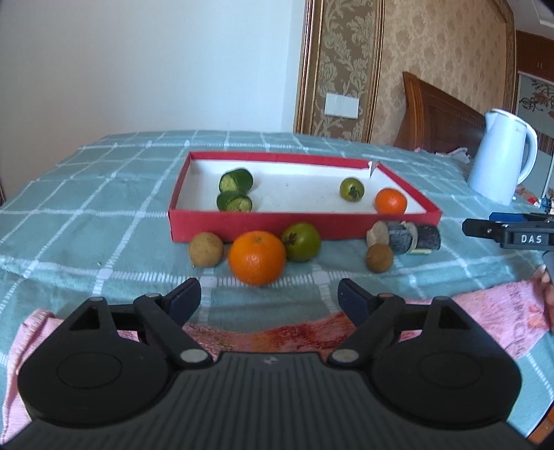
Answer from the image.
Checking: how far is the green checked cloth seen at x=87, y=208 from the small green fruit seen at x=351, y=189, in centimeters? That's roughly 33.8 cm.
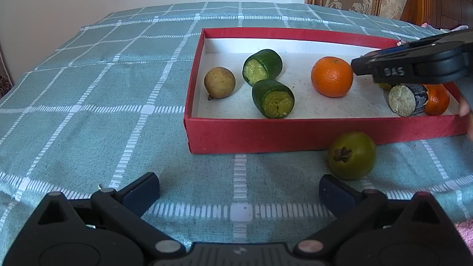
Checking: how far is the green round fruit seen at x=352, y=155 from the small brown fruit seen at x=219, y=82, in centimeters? That's roughly 12.4 cm.
